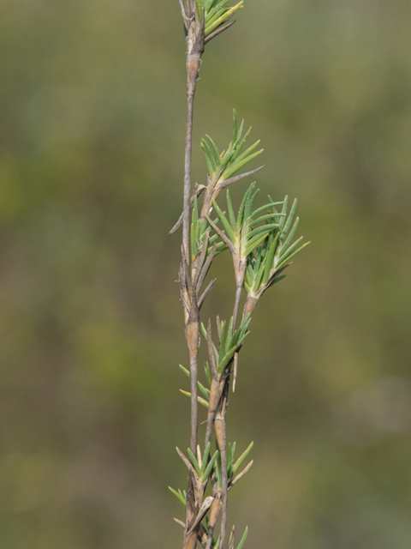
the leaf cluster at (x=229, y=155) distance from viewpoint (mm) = 143
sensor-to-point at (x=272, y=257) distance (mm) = 145
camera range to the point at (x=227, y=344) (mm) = 137
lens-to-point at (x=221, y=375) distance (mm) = 136
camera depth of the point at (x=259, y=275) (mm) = 144
